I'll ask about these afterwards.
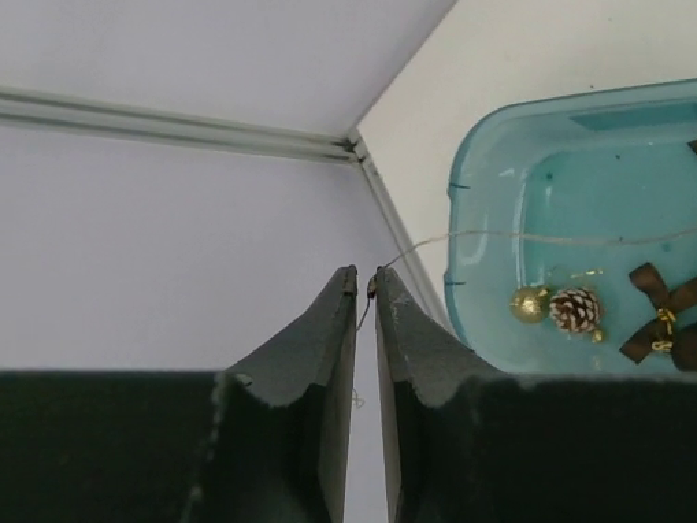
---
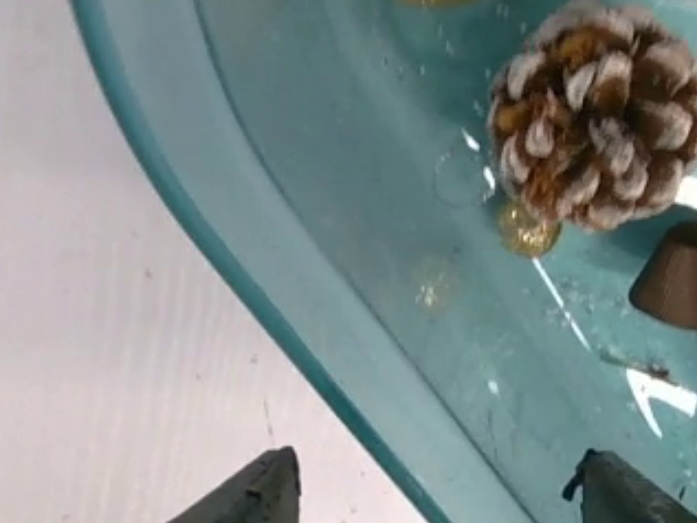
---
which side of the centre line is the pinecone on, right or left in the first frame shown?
right
